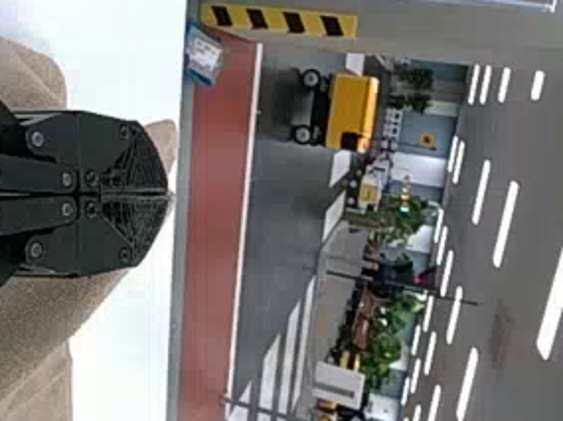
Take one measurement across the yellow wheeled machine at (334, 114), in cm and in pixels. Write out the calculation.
Physical span ≈ 69.5 cm
Edge pixels: (330, 146), (341, 74)
Apparent span = sqrt((341 - 330)^2 + (146 - 74)^2) = 73 px
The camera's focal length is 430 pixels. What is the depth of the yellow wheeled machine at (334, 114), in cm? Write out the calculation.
Distance from the camera = focal length * physical span / apparent span = 430 * 69.5 / 73 = 409.4 cm
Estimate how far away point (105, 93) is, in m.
0.464
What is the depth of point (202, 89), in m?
2.311
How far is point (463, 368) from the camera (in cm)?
723.1
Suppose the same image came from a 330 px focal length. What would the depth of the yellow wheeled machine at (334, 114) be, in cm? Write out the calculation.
Distance from the camera = focal length * physical span / apparent span = 330 * 69.5 / 73 = 314.2 cm
